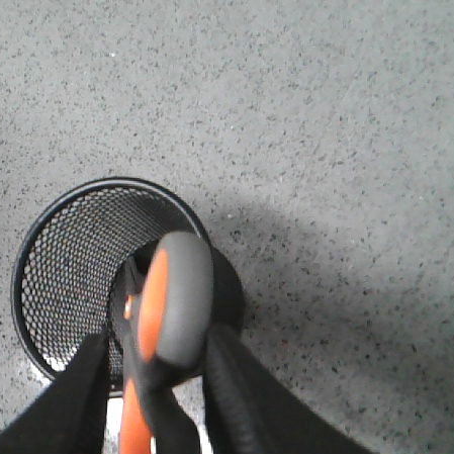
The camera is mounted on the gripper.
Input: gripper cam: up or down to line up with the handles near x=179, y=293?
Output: up
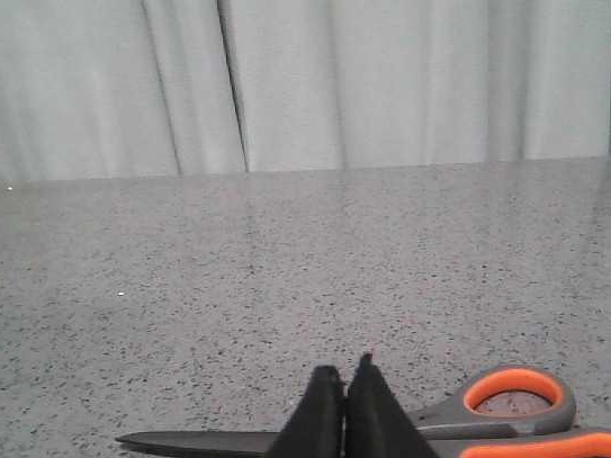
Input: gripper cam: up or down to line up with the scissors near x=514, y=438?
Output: down
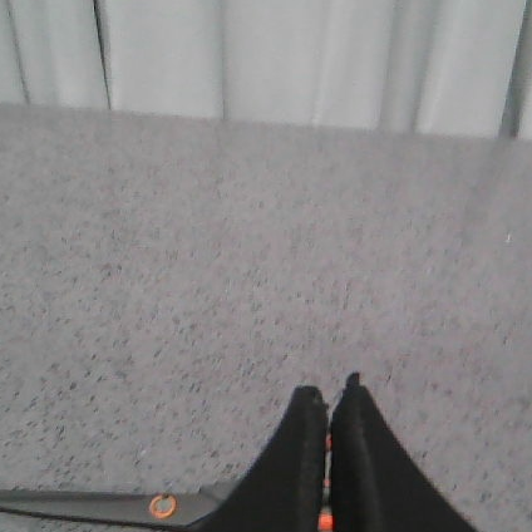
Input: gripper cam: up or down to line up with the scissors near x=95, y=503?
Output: down
